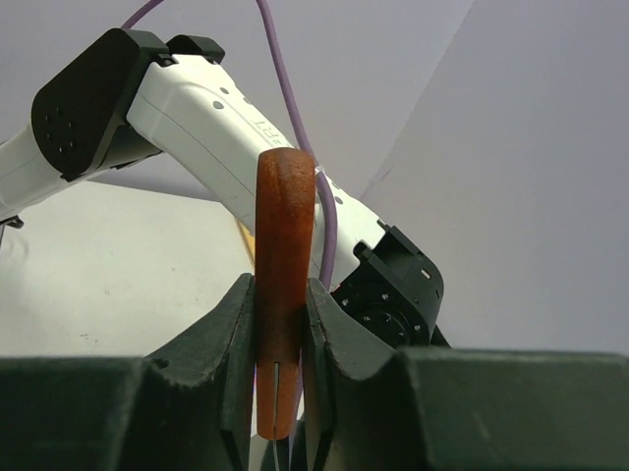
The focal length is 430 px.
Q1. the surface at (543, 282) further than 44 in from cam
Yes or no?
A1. no

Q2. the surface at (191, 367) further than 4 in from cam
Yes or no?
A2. no

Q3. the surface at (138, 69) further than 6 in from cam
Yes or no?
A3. yes

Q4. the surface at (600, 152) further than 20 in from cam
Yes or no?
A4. yes

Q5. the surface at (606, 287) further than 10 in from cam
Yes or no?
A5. yes

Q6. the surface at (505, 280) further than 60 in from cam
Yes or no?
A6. no

